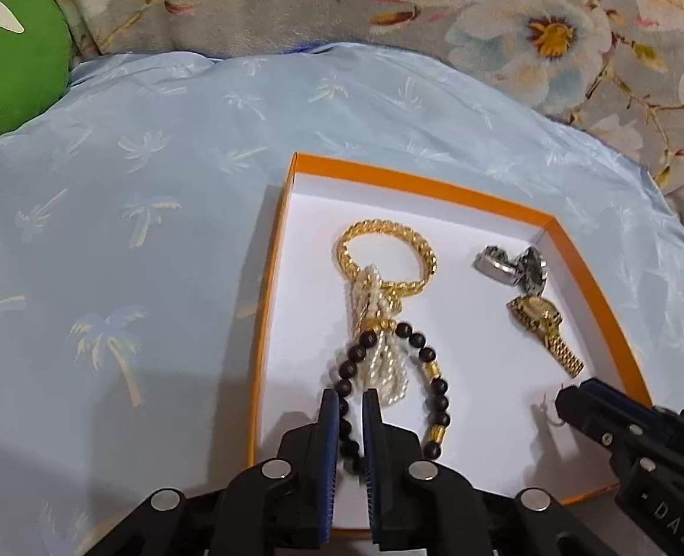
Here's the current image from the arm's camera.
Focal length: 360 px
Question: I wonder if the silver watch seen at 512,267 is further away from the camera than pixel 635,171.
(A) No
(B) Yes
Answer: (A)

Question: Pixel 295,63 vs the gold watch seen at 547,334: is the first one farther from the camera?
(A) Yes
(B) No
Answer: (A)

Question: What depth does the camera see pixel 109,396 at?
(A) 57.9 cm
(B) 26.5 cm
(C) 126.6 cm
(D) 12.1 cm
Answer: (D)

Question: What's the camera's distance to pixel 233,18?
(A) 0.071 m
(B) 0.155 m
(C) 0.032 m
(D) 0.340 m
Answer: (D)

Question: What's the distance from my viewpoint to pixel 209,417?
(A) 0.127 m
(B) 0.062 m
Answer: (A)

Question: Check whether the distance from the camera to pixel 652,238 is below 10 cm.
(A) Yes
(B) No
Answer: (B)

